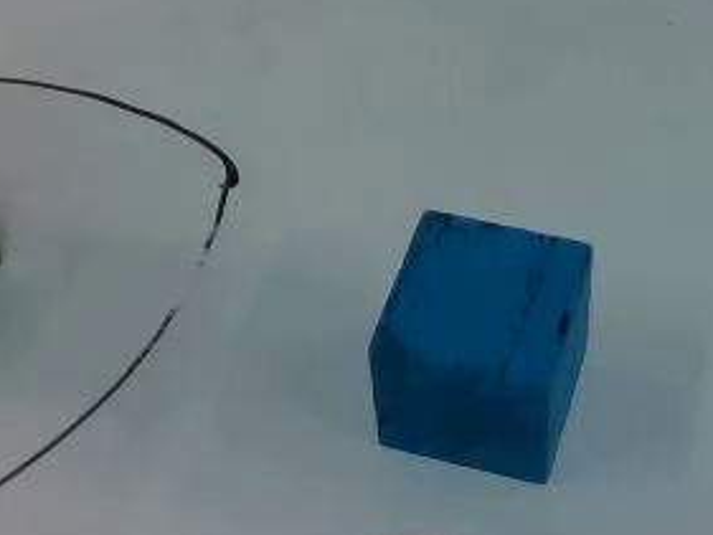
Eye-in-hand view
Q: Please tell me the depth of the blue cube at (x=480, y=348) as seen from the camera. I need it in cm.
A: 39.1
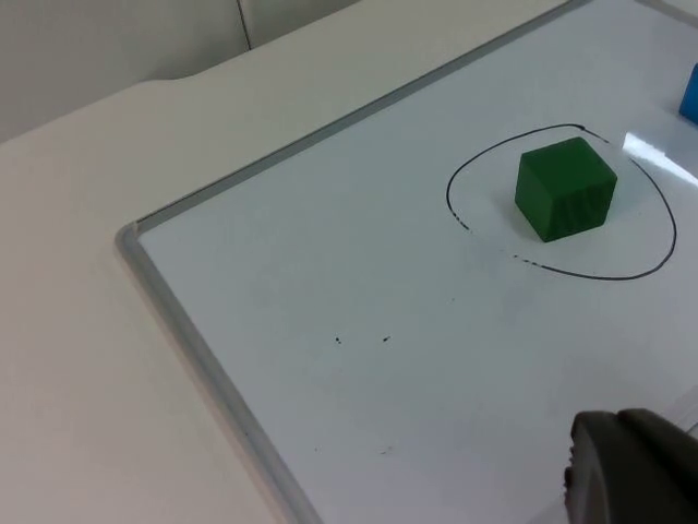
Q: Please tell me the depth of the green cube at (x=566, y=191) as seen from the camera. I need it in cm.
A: 46.3
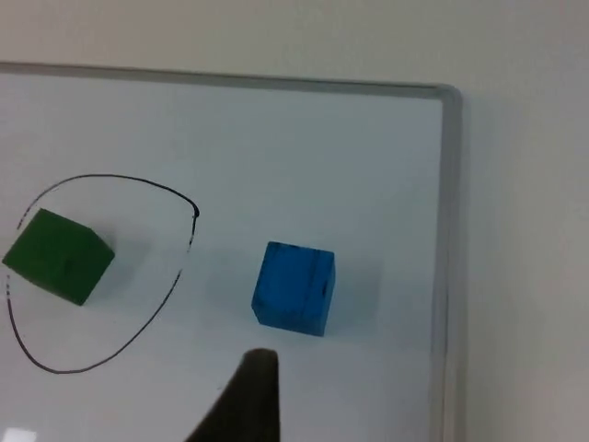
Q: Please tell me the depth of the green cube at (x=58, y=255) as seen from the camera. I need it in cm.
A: 40.7
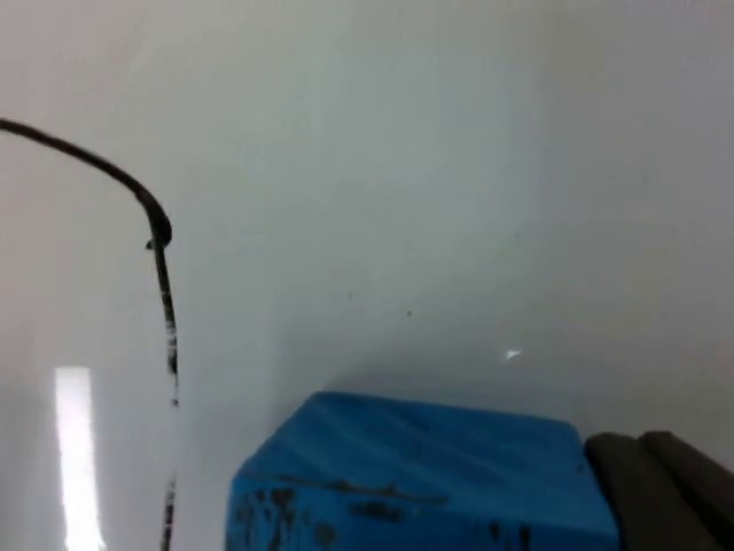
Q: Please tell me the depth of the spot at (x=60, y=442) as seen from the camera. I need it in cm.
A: 15.2
